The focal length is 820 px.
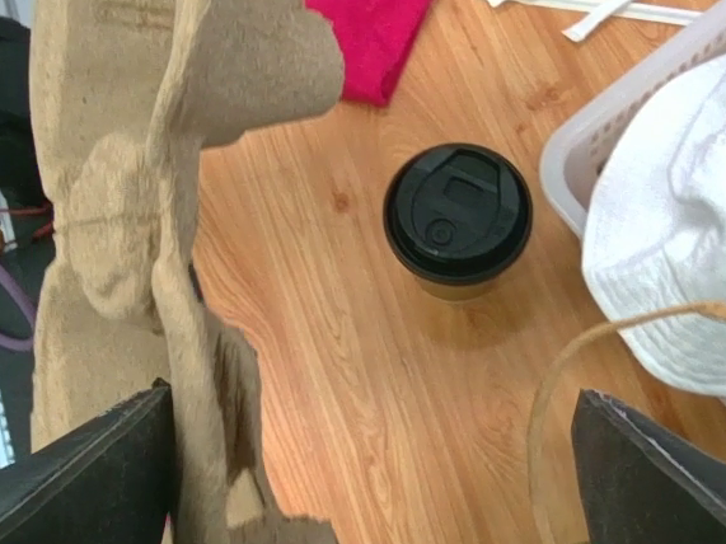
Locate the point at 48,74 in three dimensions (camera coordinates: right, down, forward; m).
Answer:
(-0.065, -0.041, 0.174)

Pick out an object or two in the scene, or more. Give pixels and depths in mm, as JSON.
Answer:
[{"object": "takeout coffee", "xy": [458, 217], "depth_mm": 479}]

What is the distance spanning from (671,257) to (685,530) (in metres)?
0.34

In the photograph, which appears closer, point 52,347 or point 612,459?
point 612,459

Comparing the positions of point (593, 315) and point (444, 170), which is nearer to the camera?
point (444, 170)

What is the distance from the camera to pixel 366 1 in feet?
2.09

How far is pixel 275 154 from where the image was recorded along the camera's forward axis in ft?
2.04

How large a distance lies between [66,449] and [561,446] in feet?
1.51

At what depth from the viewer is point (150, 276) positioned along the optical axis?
0.15m

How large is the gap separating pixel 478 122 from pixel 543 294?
140 millimetres

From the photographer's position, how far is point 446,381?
55.2 centimetres

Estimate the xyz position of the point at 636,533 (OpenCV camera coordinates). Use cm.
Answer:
(3.8, 3.6, 11.2)

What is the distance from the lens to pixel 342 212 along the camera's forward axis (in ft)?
1.97

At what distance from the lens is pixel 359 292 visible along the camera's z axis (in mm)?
579

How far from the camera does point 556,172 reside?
0.48 metres

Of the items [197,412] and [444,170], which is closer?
[197,412]

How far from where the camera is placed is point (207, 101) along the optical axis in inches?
6.03

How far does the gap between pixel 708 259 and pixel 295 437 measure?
0.29m
